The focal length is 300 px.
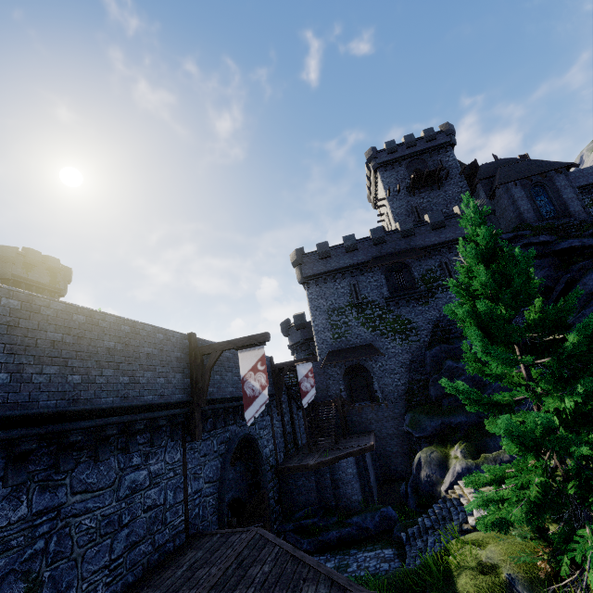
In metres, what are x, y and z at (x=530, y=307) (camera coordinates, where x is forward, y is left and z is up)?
(7.34, -5.79, -0.26)

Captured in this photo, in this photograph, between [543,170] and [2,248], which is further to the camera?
[2,248]

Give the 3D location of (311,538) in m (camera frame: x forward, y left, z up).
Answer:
(15.73, -0.81, -12.85)

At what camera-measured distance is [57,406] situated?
6523mm

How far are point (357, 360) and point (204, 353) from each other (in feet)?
67.8

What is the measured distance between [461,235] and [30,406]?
33.6 meters

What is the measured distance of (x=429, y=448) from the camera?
20141mm

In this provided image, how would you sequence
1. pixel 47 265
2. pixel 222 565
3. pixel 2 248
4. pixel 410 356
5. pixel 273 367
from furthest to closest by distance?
pixel 47 265, pixel 2 248, pixel 410 356, pixel 273 367, pixel 222 565

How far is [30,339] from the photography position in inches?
248

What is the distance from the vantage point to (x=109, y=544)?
7.44 meters

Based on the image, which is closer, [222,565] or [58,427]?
[58,427]

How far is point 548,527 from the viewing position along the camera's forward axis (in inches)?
259

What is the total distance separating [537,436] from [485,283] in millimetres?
3070

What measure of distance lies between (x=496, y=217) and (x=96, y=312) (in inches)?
1362

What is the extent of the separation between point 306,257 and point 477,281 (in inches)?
1080

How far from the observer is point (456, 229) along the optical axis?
99.2 feet

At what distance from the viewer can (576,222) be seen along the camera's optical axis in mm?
27516

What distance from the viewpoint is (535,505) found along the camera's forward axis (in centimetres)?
532

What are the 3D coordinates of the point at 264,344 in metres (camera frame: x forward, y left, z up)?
(11.53, 1.24, -1.86)

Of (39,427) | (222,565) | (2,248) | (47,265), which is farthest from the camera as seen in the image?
(47,265)

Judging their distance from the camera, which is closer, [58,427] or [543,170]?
[58,427]

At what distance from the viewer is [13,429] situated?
5.77m

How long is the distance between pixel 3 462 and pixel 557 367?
1101 centimetres
